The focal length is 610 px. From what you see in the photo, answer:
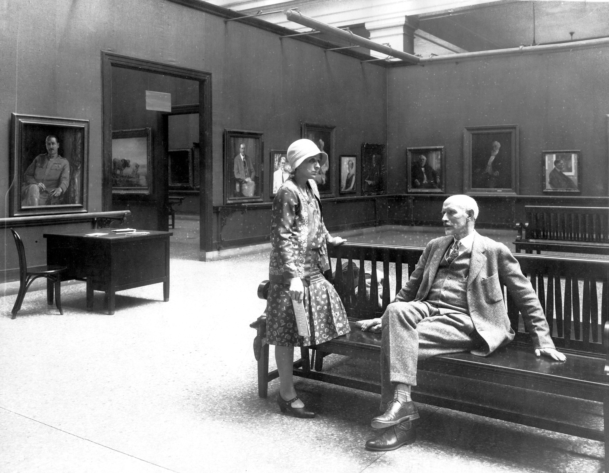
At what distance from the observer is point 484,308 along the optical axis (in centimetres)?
400

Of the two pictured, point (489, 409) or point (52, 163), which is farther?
point (52, 163)

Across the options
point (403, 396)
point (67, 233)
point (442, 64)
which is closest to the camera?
point (403, 396)

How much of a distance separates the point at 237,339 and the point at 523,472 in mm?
3705

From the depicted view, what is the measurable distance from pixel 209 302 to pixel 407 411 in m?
5.17

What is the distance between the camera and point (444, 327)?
395 centimetres

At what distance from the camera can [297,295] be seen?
402 cm

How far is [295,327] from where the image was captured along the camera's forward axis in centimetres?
427

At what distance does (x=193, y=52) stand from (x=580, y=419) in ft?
33.4

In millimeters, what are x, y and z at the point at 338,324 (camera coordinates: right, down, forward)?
(246, 635, 4359)

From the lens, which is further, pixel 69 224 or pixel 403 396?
pixel 69 224

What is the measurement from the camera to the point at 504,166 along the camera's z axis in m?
17.0

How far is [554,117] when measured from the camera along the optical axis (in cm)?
1634

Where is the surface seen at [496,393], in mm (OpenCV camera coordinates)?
(1531, 1257, 4836)

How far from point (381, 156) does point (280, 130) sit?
5.15 meters

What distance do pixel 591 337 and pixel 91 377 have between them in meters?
4.20

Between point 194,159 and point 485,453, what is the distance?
61.3 ft

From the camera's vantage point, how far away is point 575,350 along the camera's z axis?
4.15 meters

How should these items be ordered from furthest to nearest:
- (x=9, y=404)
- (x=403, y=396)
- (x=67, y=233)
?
(x=67, y=233), (x=9, y=404), (x=403, y=396)

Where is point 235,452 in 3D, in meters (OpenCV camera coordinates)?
(-0.43, 1.35, 3.78)

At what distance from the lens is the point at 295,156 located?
4.21 metres

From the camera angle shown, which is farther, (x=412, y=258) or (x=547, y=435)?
(x=412, y=258)

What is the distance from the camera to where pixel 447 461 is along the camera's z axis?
11.8 ft
